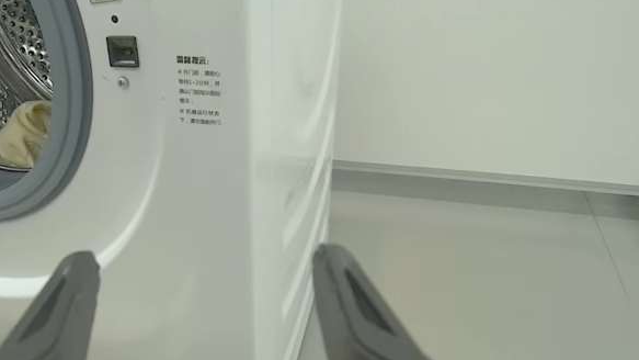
The depth at the point at (383, 197) is 116 cm.
The point at (140, 336) is farther from the camera than the point at (209, 78) by 14 cm.
Looking at the point at (396, 35) and the point at (225, 306), the camera sits closer to the point at (225, 306).
The estimated distance from the point at (225, 306) to the point at (396, 35) is 67 cm.
The real-world distance between the point at (383, 197) and the point at (140, 336) is approximately 74 cm.
Of the two, the point at (502, 335) and the point at (289, 79), the farther is the point at (502, 335).
The actual distance between the point at (289, 79) and the point at (209, 78) is close to 11 cm.
